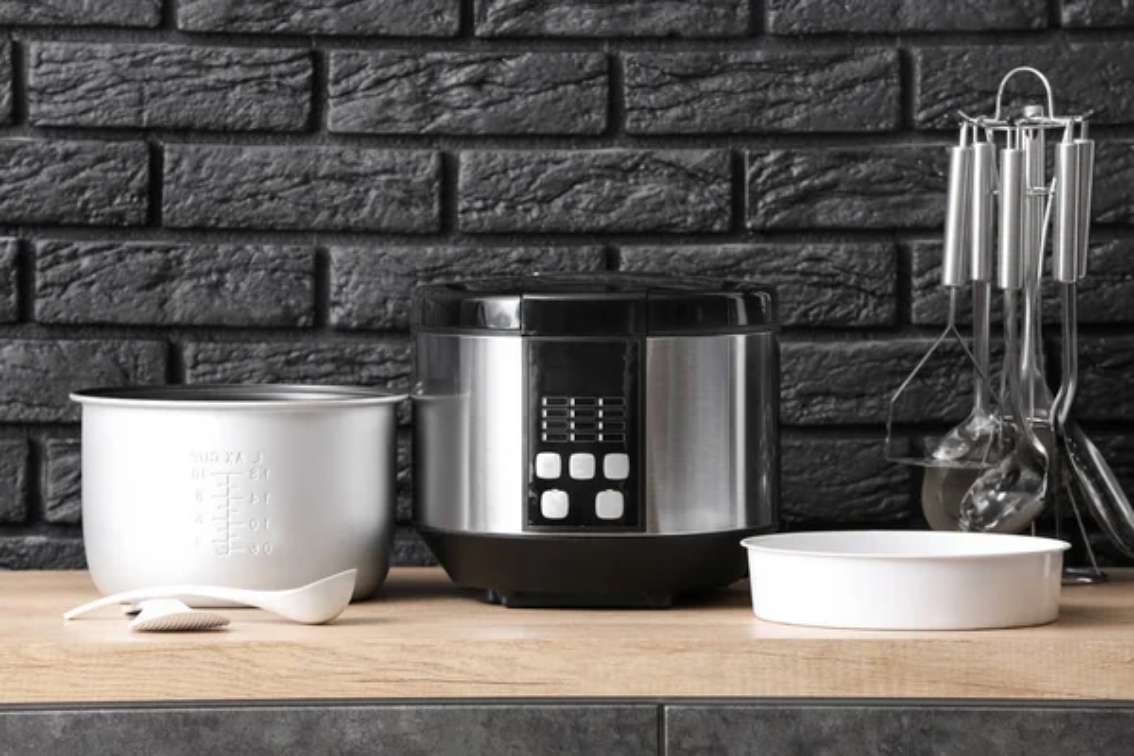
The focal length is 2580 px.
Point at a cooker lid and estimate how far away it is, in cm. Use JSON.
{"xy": [598, 307], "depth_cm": 182.6}
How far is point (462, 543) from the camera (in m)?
1.867
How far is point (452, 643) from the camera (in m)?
1.717
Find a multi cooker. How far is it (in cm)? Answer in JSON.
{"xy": [594, 433], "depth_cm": 182.8}
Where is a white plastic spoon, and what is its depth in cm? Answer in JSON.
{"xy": [278, 603], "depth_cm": 179.1}
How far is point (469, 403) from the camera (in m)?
1.858
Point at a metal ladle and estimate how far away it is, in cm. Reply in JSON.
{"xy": [981, 412], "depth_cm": 200.7}
